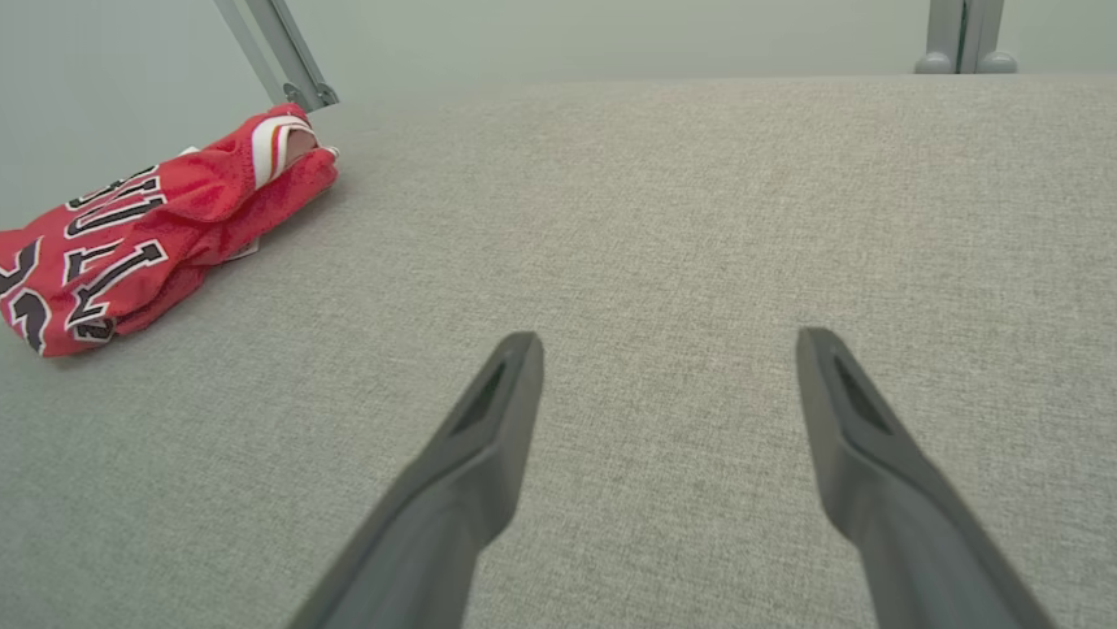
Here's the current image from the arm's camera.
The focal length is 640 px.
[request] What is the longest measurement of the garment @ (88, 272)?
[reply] I make the garment @ (88, 272) about 0.201 m.
